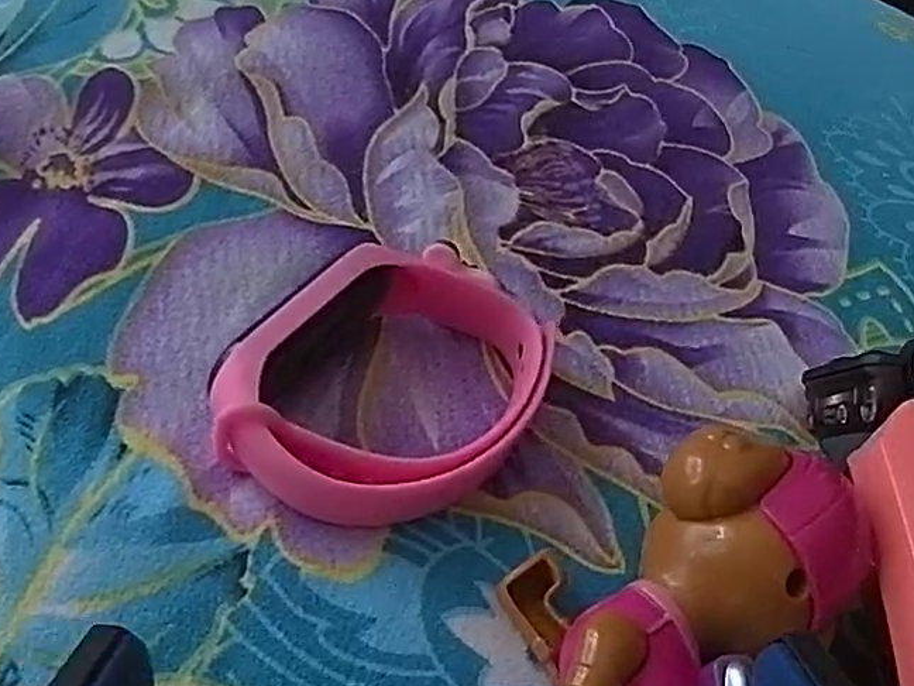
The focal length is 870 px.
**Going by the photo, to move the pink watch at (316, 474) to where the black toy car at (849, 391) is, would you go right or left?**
right

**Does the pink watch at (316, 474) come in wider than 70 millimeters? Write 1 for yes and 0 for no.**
0

